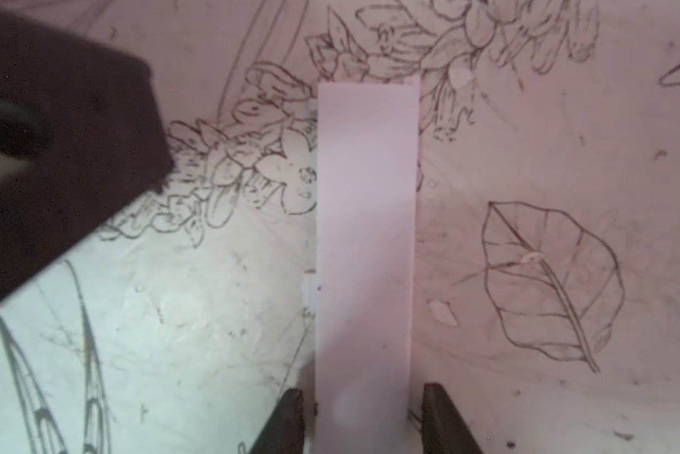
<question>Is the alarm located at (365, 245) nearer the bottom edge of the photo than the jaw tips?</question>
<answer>no</answer>
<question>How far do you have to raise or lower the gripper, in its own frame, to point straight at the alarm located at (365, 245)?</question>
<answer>4 centimeters up</answer>
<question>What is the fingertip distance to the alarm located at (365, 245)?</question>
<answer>roughly 4 centimeters</answer>
